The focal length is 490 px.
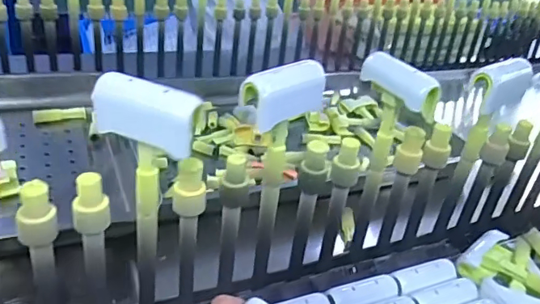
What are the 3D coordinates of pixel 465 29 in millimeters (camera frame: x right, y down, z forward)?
(489, -307, 1234)

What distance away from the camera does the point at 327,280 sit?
20.53 inches

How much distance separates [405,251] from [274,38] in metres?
0.59

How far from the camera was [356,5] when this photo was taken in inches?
42.72

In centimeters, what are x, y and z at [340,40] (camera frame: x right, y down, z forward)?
(16.2, -25.6, 112.7)

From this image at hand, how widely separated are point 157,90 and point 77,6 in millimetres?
619

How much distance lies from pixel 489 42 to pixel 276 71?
1083 millimetres

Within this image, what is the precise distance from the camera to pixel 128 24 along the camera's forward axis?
89.5cm

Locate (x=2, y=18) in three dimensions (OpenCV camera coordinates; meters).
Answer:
(-0.437, -0.219, 0.806)

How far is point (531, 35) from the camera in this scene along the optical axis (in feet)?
4.40

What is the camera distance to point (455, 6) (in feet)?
3.91

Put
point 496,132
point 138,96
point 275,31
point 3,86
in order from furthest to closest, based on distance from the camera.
point 275,31 > point 3,86 > point 496,132 > point 138,96

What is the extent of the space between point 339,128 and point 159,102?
60.4cm

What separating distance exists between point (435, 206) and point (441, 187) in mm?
28

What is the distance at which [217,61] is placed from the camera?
3.303 feet

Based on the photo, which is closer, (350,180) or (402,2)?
(350,180)

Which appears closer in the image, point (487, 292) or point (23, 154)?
point (487, 292)

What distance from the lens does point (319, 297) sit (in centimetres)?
48.4

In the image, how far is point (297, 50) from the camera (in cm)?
107.3

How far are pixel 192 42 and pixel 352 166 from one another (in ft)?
1.96

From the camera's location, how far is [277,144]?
0.42 meters

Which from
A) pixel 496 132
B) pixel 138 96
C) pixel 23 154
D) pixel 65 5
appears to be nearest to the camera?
pixel 138 96
